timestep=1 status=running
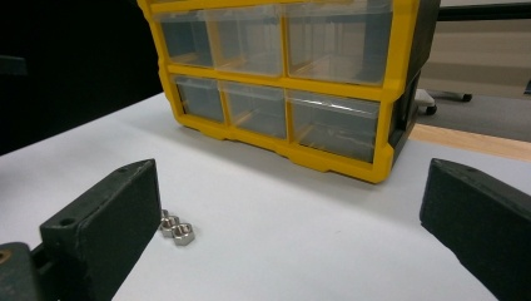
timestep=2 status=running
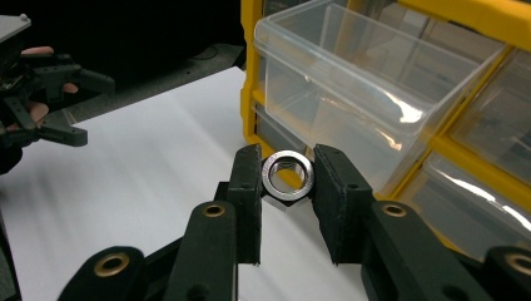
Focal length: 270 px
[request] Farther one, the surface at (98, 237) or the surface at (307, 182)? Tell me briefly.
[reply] It would be the surface at (98, 237).
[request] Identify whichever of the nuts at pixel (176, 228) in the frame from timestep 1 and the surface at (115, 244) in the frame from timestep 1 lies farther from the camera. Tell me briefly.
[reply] The nuts at pixel (176, 228) in the frame from timestep 1, by depth.
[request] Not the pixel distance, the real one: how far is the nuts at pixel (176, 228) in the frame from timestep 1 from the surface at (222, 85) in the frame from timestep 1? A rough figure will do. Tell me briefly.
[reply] I get 0.21m.
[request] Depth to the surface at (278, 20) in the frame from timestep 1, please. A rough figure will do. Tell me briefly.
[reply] The surface at (278, 20) in the frame from timestep 1 sits about 0.30m away.
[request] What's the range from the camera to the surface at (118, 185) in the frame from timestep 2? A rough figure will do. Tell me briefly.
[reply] It's 0.42m away.
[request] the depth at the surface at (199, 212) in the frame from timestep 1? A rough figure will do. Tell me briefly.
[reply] I'd say 0.32m.
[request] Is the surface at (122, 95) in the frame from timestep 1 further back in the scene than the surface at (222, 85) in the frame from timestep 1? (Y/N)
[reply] Y.
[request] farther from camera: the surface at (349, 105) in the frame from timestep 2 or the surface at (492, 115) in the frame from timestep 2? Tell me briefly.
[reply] The surface at (492, 115) in the frame from timestep 2, it's more distant.
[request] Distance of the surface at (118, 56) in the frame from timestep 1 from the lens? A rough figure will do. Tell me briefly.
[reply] Close to 1.44m.
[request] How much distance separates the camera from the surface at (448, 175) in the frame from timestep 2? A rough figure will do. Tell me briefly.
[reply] The camera is 0.23m from the surface at (448, 175) in the frame from timestep 2.
